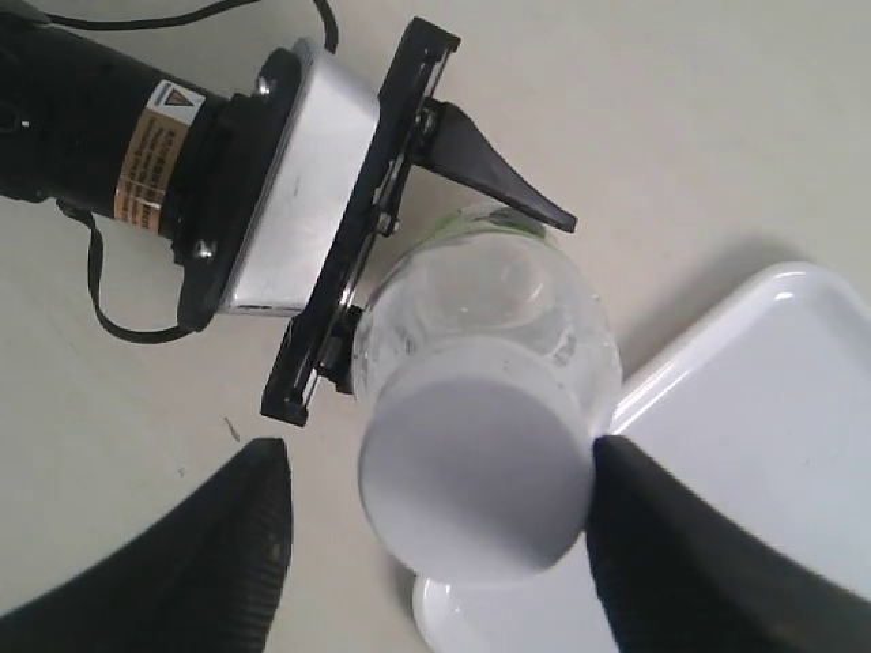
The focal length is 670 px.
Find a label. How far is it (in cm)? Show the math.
Location: (173, 105)
Endpoints: (130, 222), (180, 86)
Size in pixels = √((180 − 130)² + (222 − 86)²) = 145 px
Real size ≈ 5.2 cm
Distance = focal length × real size / size in pixels = 670 × 5.2 / 145 = 24.0 cm
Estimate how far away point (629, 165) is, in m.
0.34
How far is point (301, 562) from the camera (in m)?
0.33
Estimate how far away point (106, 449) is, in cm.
34.1
